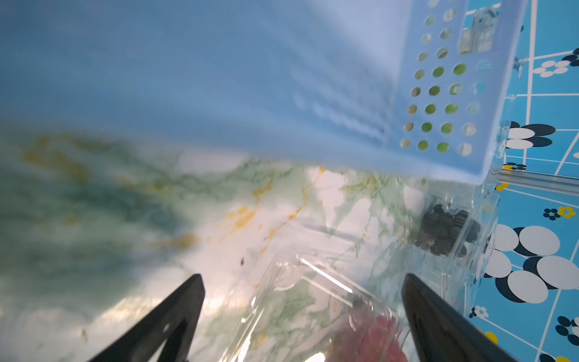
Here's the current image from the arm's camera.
From the fingertips, the distance to the pale blue perforated plastic basket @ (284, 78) comes to 10.9 centimeters.
